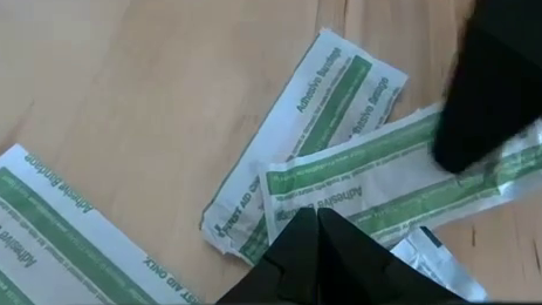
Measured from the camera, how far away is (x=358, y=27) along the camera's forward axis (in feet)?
0.47

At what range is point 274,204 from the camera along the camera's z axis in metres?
0.11

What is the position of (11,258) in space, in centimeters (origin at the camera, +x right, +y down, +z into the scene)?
(-7.0, 2.9, 10.3)

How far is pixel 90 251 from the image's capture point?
4.08 inches

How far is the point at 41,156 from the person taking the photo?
0.385 ft

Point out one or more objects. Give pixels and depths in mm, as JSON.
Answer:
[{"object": "strip", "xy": [417, 181], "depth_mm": 114}]

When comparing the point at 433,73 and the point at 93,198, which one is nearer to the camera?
the point at 93,198

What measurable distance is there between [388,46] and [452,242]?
7.4 cm

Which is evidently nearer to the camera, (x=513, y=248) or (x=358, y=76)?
(x=513, y=248)

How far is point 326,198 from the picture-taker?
111 mm

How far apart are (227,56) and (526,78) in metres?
0.09

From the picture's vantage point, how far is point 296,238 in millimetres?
82

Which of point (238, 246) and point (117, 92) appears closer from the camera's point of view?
point (238, 246)

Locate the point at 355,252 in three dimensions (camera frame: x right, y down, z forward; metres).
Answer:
(0.017, 0.020, 0.074)

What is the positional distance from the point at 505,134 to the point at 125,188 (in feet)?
0.34

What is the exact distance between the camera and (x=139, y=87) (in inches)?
5.13

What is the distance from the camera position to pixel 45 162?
11.6 cm
